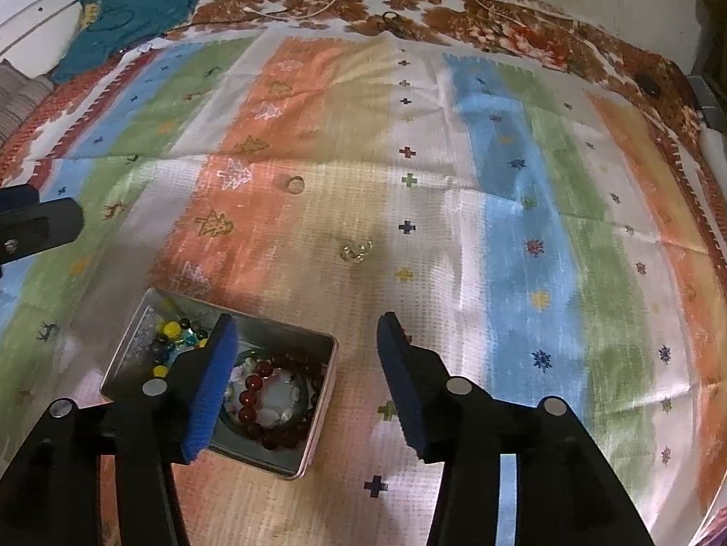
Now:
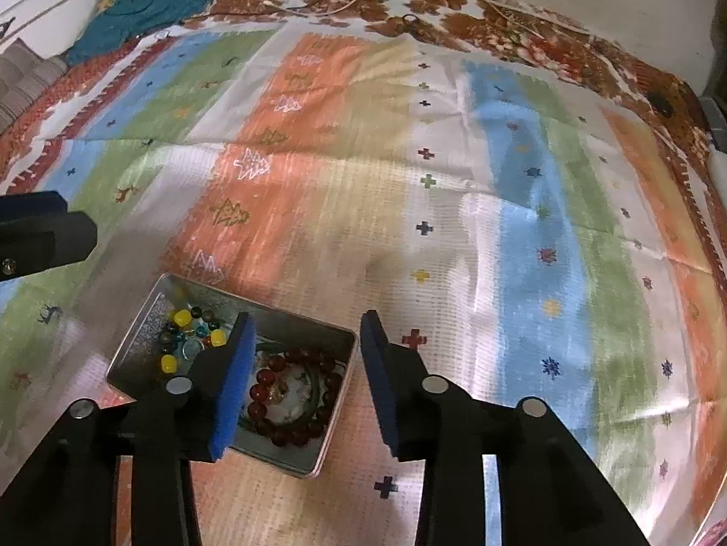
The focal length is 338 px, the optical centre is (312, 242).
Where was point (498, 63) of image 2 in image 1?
[481, 55]
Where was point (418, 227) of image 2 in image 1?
[401, 227]
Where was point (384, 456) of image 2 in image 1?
[372, 456]
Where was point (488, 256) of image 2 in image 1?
[472, 251]
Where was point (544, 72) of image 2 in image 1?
[528, 60]
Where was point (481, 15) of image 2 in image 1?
[462, 8]
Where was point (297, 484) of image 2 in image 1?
[289, 485]
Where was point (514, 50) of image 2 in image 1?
[496, 40]
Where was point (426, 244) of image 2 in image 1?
[408, 243]
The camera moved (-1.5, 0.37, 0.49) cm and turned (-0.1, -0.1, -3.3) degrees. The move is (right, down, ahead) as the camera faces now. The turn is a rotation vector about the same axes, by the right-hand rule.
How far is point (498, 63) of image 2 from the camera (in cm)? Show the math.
Match in image 1: (481, 55)
Lens distortion: too large to triangulate
Depth ≈ 54.1 cm
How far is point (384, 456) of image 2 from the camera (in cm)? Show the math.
Match in image 1: (372, 456)
Lens distortion: too large to triangulate
Depth ≈ 18.9 cm
